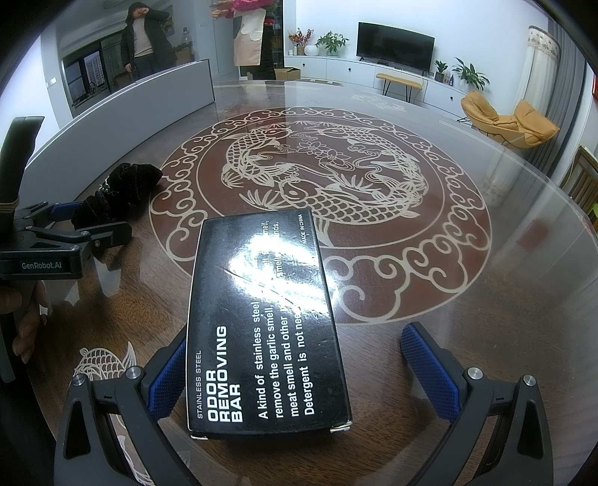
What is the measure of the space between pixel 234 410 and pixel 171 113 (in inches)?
17.16

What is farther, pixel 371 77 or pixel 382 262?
pixel 371 77

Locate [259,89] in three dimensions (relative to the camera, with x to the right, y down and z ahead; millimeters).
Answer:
(-95, -382, 423)

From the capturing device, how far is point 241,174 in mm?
202

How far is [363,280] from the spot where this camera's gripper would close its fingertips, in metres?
0.044

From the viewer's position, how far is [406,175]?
8.02 inches

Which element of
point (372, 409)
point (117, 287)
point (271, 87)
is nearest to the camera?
point (372, 409)

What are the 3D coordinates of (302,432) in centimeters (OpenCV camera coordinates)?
(0.1, 6.1, 6.3)

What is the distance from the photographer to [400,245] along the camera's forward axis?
0.498ft

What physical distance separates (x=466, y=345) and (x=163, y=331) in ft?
0.606

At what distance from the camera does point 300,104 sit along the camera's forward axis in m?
0.333

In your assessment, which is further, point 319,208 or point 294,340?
point 319,208

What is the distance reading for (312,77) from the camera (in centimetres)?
235.1

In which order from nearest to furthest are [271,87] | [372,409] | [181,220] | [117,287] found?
[372,409] → [117,287] → [181,220] → [271,87]

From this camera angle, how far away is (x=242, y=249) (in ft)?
0.379

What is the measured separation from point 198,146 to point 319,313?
262 mm

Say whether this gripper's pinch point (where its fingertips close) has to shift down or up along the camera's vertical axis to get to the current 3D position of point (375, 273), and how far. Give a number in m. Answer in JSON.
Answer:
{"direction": "up", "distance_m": 0.025}

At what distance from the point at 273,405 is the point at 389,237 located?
13.1cm

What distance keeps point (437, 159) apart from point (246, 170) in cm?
22.6

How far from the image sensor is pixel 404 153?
0.233 m

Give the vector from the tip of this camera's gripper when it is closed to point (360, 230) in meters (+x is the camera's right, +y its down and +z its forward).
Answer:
(0.041, -0.055, 0.030)

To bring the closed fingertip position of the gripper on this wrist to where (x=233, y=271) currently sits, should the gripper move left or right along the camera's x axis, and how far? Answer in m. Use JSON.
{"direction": "left", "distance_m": 0.034}

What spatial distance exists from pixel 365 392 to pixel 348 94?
502 mm

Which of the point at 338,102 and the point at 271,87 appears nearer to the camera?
the point at 338,102

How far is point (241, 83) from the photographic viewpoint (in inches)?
19.50

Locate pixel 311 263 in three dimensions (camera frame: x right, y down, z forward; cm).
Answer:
(0.5, 0.4, 11.0)

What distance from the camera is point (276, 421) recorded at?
2.54 inches
